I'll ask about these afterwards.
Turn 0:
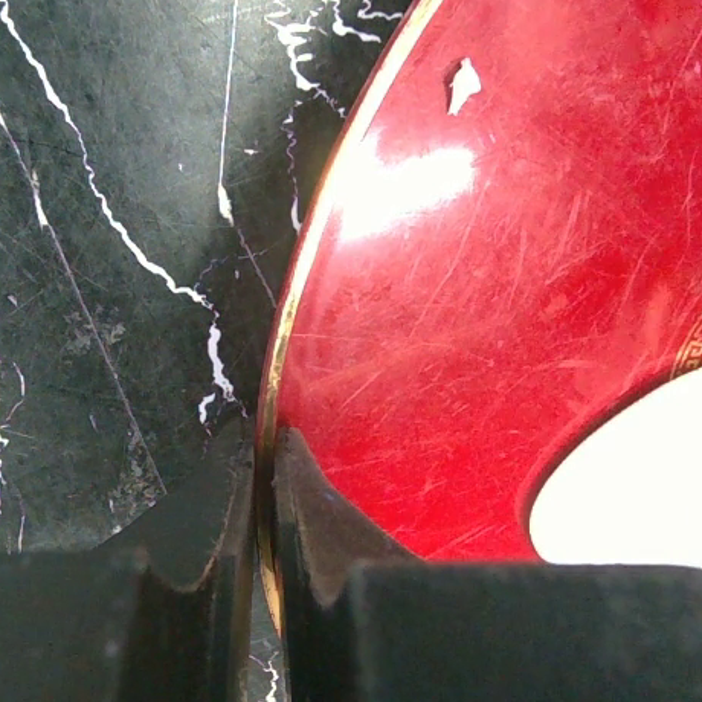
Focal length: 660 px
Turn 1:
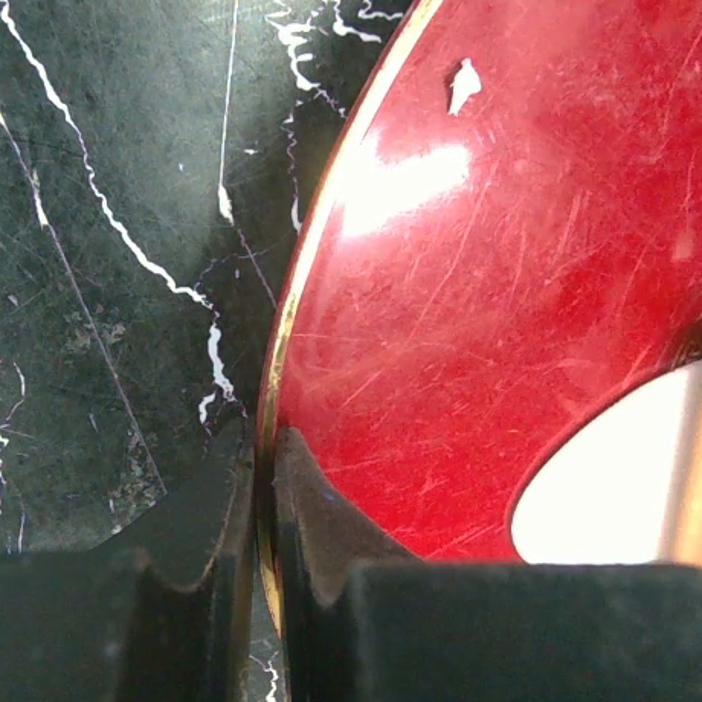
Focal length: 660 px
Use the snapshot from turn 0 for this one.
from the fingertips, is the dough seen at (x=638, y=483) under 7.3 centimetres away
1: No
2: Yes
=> 1
